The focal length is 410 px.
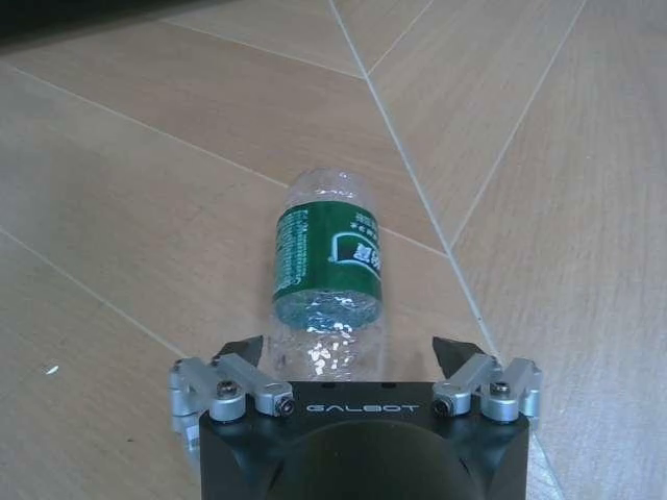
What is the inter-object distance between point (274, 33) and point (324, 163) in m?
0.22

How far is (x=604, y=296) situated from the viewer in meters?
0.25

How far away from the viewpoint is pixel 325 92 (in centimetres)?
38.6

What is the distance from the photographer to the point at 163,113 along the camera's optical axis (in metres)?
0.38

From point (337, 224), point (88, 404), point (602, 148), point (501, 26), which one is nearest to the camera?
point (337, 224)

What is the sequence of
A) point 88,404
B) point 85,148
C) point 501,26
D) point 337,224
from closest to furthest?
1. point 337,224
2. point 88,404
3. point 85,148
4. point 501,26

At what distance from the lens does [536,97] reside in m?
0.36

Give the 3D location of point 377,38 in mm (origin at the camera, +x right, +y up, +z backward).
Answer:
(52, 226, -428)

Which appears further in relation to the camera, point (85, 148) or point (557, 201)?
point (85, 148)

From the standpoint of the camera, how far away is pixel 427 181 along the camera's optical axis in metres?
0.31

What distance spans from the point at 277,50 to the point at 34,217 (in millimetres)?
281

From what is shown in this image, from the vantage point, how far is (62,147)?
0.36 metres

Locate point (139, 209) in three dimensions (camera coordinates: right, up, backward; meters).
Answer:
(-0.144, 0.032, -0.310)

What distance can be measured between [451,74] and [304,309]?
1.012 ft

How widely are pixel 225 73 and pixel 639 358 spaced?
414 mm

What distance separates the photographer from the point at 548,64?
38.8 centimetres

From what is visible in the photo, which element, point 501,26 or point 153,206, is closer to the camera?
point 153,206

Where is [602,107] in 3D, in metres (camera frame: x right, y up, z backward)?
(0.237, 0.125, -0.349)

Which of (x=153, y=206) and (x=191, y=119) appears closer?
(x=153, y=206)

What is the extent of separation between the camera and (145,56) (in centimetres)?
43.9

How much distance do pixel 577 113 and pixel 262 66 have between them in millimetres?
300

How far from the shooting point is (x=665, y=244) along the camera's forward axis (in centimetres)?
26.6

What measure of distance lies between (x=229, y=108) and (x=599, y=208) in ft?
1.04
